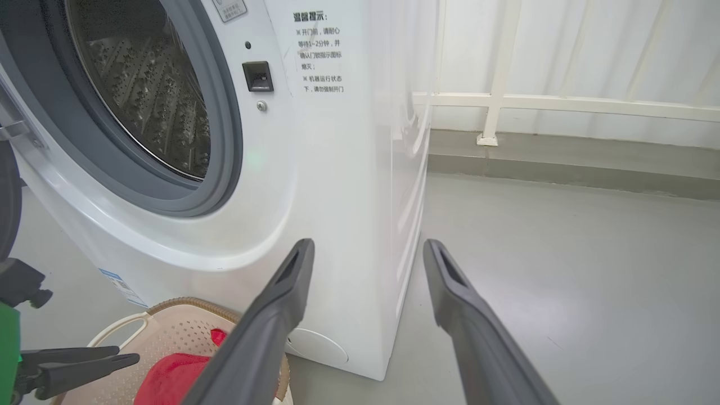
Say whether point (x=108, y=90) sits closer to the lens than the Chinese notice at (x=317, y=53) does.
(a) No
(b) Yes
(a)
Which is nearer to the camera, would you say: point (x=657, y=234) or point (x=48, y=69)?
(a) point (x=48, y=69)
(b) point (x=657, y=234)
(a)
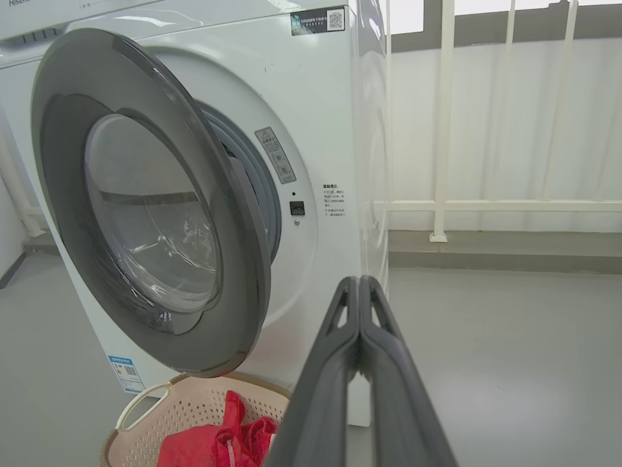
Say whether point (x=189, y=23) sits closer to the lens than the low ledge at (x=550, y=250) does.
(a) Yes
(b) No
(a)
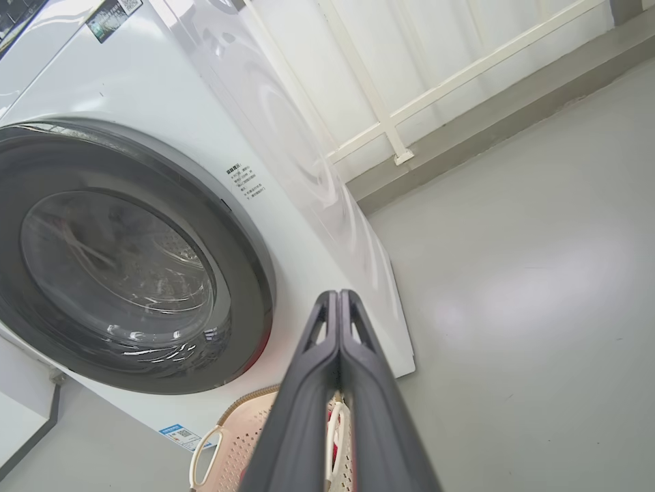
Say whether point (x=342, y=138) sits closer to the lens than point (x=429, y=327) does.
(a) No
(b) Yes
(a)
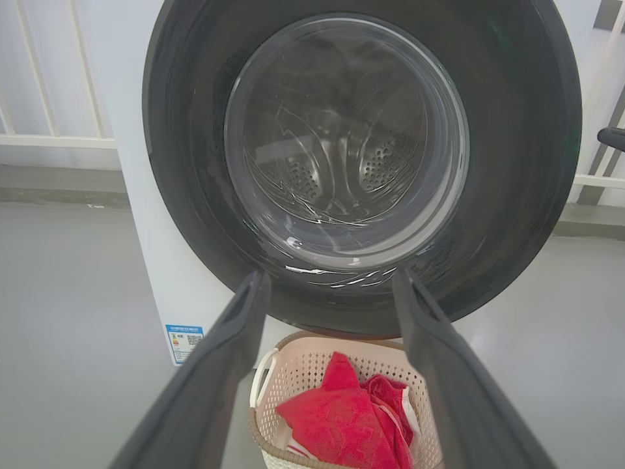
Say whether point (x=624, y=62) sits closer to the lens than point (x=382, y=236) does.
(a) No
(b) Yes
(a)
